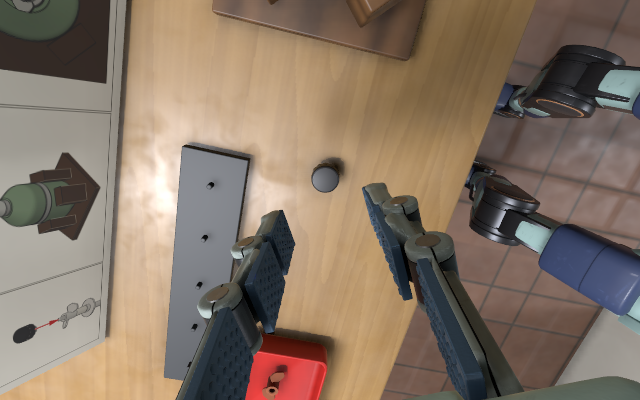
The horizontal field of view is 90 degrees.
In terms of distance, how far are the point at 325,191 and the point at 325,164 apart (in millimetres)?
24

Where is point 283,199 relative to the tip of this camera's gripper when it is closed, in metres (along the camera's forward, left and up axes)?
(0.143, 0.040, 0.017)

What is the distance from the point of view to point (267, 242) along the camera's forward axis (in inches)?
5.90

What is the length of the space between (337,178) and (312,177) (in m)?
0.022

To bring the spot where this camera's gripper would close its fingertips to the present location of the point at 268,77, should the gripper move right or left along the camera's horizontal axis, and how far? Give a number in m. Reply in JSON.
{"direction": "left", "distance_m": 0.048}

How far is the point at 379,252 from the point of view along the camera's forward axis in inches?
13.07

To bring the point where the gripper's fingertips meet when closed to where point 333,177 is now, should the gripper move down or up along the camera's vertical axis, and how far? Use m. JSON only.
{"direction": "up", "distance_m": 0.037}

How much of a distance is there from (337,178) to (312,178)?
0.88 inches

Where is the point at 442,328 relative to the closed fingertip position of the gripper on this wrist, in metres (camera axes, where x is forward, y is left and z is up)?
(-0.093, -0.025, -0.013)

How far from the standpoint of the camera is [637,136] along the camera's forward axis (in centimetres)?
104.4

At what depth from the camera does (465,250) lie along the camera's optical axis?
3.891 feet

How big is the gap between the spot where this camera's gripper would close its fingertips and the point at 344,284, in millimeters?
192

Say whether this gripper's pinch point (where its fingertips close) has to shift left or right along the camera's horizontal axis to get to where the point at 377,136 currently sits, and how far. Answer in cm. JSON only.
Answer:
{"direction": "right", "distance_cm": 4.8}

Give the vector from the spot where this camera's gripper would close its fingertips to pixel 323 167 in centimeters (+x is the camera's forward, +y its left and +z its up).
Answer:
(11.4, 0.1, 4.6)

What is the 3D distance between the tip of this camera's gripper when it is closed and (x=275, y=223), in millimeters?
28

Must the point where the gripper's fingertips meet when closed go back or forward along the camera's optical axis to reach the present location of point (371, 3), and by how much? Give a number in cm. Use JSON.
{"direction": "forward", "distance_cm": 2.6}

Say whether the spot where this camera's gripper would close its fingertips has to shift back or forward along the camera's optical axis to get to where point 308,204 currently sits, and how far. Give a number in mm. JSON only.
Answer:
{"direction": "forward", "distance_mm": 145}

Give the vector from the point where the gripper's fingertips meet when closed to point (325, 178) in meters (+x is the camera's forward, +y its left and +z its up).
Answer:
(0.117, -0.001, 0.036)

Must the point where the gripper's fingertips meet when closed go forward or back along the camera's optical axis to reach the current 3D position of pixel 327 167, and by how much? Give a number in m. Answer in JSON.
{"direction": "forward", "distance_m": 0.114}

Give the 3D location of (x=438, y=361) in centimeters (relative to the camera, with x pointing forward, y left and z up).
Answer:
(136.6, -50.4, -68.6)
